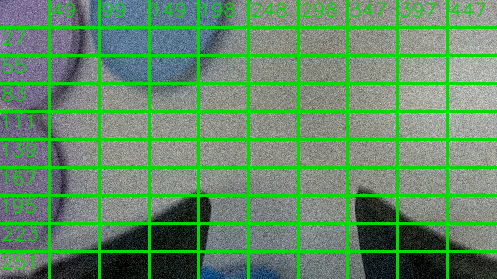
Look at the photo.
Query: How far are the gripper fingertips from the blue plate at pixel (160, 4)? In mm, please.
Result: Around 373 millimeters
